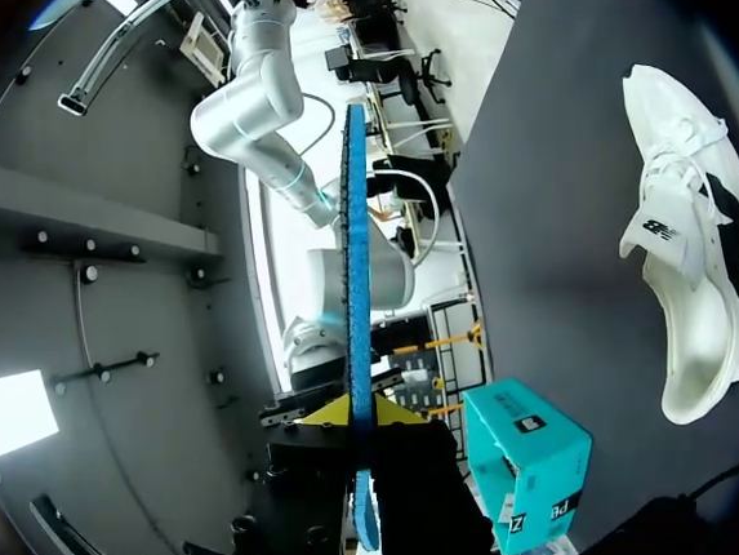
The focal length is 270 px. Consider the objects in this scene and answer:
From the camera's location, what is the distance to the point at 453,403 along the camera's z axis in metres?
3.056

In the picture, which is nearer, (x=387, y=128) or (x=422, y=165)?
(x=422, y=165)

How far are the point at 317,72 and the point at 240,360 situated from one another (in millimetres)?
4493

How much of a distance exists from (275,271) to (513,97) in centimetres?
337.2

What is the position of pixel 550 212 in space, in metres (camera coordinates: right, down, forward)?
(0.311, -0.116, 0.386)

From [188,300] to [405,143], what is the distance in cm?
333.9

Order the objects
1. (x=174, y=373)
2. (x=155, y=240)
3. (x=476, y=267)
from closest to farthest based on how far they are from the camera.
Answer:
(x=476, y=267) < (x=155, y=240) < (x=174, y=373)

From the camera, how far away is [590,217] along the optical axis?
0.934 ft

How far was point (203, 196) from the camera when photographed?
10.124ft

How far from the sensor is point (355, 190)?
0.083m

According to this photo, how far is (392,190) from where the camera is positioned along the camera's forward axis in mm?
2224

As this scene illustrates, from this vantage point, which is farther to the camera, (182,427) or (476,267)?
(182,427)

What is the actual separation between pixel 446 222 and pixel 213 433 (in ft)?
12.023

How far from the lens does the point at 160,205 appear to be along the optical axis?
2.319 meters

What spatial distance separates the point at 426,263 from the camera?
315.1 cm

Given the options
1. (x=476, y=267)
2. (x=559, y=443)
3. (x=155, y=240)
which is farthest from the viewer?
(x=155, y=240)

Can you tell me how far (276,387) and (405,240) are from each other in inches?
88.04

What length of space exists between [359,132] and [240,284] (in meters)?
3.348

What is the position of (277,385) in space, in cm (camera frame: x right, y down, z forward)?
(-107.8, 126.0, 290.2)

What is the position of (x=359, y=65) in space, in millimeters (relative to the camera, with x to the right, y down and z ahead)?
(-98, -2357, 2342)

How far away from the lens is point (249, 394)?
2.945 meters

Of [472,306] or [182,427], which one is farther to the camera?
[472,306]

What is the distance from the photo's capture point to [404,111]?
3357 mm
